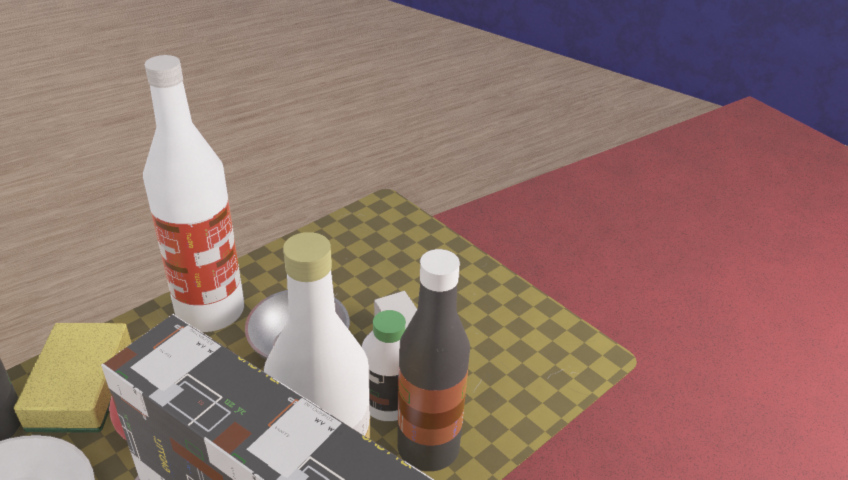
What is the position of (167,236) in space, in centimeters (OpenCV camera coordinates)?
(-25.4, -0.3, 76.7)

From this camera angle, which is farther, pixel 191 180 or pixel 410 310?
pixel 410 310

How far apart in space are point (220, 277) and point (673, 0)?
240.0cm

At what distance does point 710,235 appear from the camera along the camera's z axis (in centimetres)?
101.3

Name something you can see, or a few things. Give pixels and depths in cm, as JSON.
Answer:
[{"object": "bottle", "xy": [384, 364], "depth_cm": 71.3}]

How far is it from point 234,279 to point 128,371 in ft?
1.359

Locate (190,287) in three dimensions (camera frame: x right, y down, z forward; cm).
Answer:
(-24.3, 4.9, 80.5)

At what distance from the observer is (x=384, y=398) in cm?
74.1

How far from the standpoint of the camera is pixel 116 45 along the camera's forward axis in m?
3.057

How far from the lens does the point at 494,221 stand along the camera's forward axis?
1020mm

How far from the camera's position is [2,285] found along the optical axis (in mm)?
1978

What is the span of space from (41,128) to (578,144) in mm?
1785

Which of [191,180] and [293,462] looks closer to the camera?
[293,462]

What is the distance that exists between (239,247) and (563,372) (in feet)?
4.811

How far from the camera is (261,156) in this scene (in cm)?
248.0

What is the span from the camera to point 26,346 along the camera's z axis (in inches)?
71.68

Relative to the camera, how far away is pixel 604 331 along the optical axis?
870mm

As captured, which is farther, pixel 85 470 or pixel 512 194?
pixel 512 194
